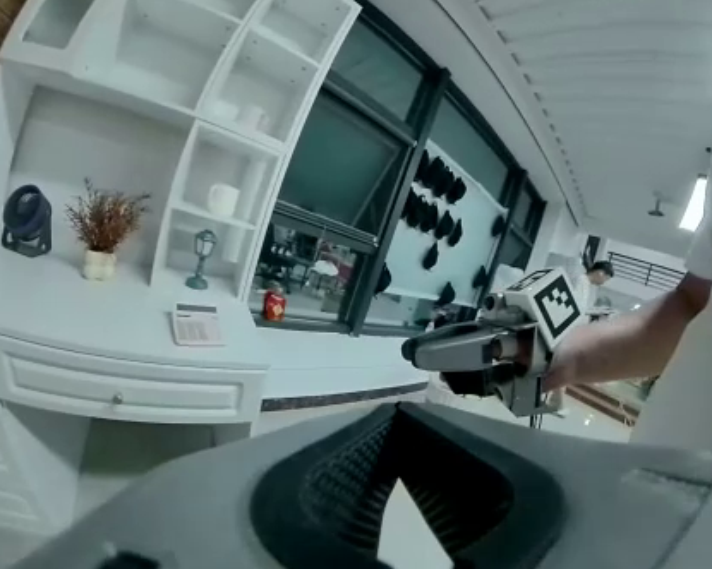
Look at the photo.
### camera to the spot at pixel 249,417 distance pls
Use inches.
22 inches

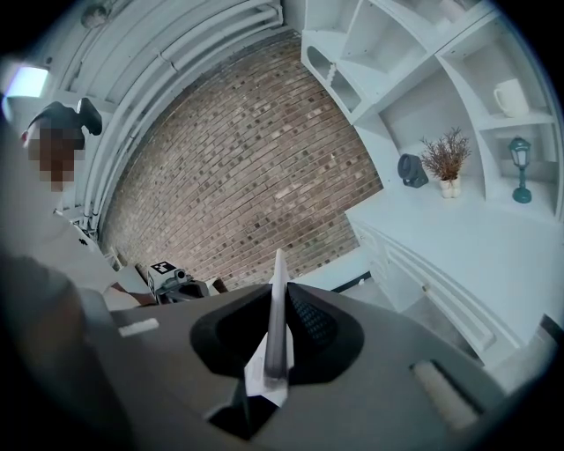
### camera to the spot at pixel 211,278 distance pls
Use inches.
51 inches

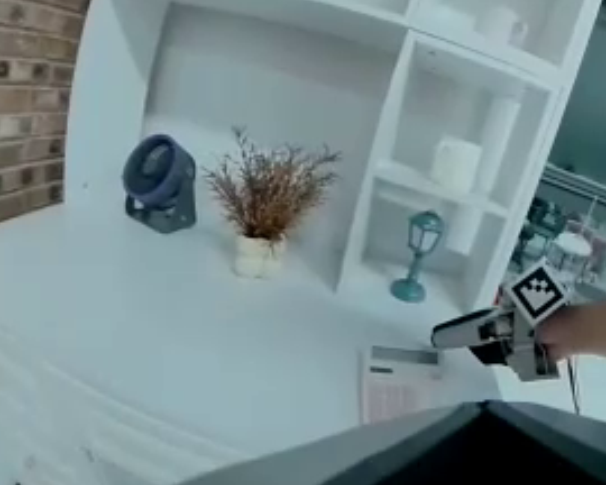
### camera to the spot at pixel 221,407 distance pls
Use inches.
16 inches

